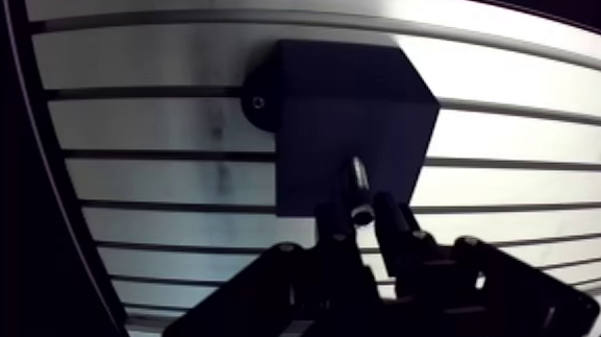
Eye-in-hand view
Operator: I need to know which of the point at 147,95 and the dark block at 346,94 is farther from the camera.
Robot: point at 147,95
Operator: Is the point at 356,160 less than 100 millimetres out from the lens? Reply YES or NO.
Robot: NO
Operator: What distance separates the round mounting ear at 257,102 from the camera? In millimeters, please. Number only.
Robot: 235
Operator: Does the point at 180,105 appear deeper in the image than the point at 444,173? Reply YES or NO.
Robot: NO
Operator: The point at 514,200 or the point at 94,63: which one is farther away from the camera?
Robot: point at 514,200
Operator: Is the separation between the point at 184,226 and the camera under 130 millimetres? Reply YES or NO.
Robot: NO
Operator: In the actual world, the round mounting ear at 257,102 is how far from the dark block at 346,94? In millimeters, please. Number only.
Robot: 75
